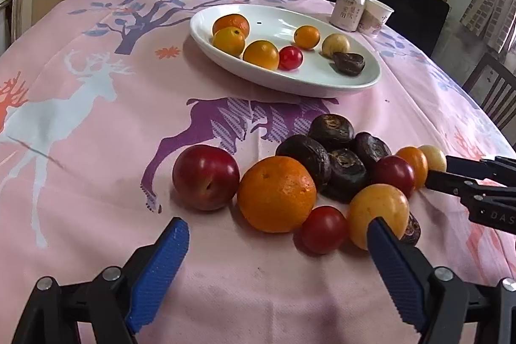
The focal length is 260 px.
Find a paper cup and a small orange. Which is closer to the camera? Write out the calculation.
Paper cup: pixel (376, 14), depth ≈ 48.9 cm
Small orange: pixel (277, 190), depth ≈ 14.2 cm
Comparison: 14.2 < 48.9
Closer to the camera: small orange
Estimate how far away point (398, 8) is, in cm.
118.0
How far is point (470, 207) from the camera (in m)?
0.152
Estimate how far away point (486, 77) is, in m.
1.121
